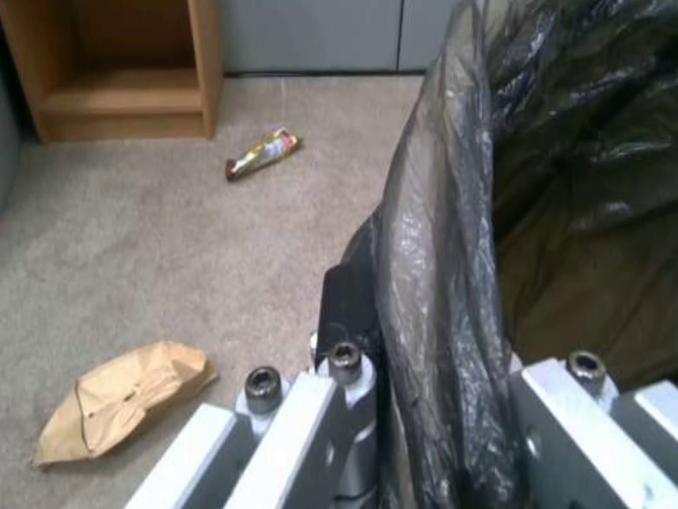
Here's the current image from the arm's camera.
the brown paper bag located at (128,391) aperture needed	8.5 centimetres
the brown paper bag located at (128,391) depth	51.5 centimetres
